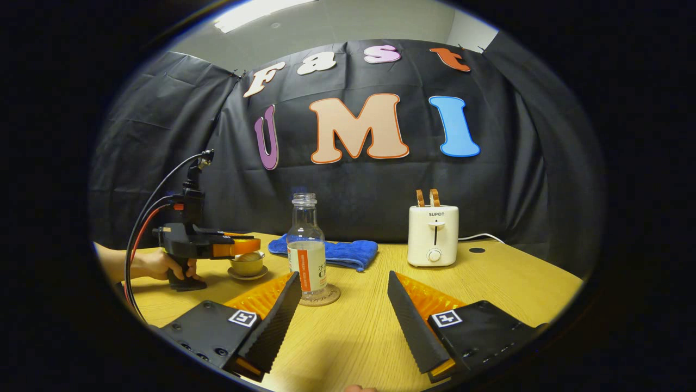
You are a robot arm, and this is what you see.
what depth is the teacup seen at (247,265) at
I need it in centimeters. 28.7 centimetres
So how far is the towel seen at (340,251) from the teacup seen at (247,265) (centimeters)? 25.4 centimetres
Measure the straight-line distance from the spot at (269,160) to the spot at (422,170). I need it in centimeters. 64.4 centimetres
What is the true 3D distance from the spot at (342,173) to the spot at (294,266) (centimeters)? 44.9 centimetres
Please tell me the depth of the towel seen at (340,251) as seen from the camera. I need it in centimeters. 46.1 centimetres
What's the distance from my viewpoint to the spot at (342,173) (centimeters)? 63.1 centimetres
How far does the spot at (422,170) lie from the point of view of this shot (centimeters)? 55.0 centimetres
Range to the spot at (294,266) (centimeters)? 25.0 centimetres
